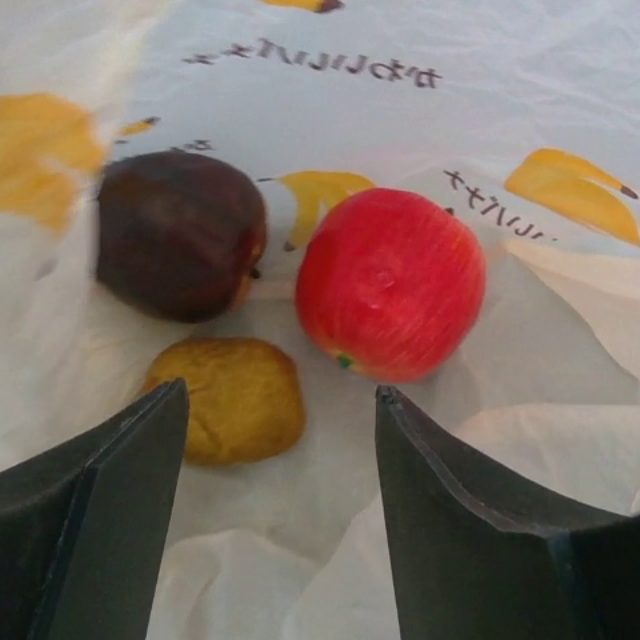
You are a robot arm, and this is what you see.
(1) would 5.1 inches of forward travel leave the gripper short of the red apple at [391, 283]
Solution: Nope
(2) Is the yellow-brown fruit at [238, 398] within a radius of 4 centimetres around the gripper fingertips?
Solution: Nope
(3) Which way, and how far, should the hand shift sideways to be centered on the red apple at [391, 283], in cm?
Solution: Close to 4.0 centimetres to the right.
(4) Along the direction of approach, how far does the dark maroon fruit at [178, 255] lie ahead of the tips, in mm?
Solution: Estimated 80 millimetres.
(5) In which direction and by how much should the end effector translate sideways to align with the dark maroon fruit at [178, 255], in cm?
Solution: Close to 4.2 centimetres to the left.
